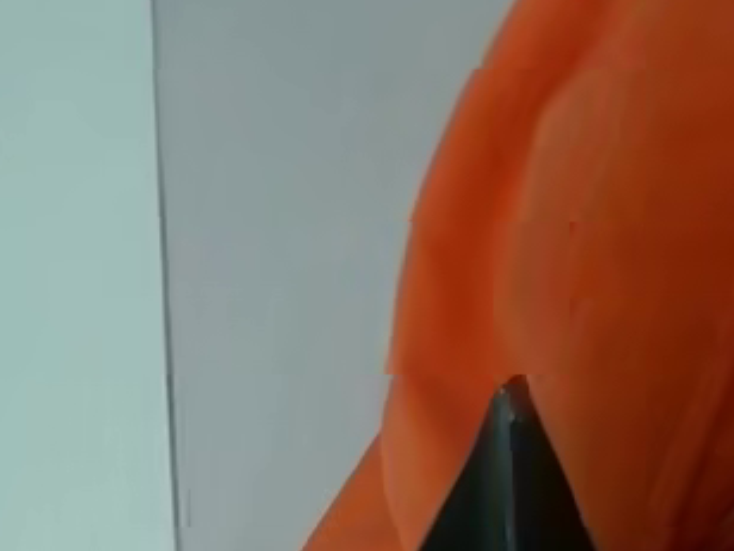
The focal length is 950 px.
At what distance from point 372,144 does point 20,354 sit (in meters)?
0.133

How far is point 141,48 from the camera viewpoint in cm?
32.6

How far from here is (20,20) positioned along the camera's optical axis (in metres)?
0.366

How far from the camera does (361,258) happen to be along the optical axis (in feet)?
0.830

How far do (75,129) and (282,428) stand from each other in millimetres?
140

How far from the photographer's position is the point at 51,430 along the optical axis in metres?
0.292

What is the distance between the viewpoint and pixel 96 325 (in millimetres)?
296

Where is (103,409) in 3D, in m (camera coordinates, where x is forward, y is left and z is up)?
(0.284, 0.076, -0.039)

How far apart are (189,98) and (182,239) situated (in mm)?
48

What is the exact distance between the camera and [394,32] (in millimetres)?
272

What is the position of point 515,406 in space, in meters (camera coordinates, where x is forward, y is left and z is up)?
(0.071, -0.011, -0.010)

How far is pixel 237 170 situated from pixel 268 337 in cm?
5.5

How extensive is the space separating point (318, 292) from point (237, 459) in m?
0.049

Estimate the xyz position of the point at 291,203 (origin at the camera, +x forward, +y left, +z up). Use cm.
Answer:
(27.2, 2.0, 2.0)

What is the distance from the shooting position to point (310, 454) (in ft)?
0.793

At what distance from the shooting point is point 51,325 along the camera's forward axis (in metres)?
0.306

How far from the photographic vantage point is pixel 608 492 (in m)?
0.068

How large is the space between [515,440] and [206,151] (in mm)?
240
